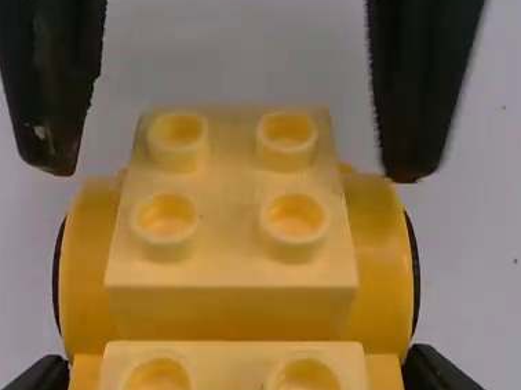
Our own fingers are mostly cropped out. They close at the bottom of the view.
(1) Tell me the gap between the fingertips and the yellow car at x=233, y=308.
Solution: 3cm.
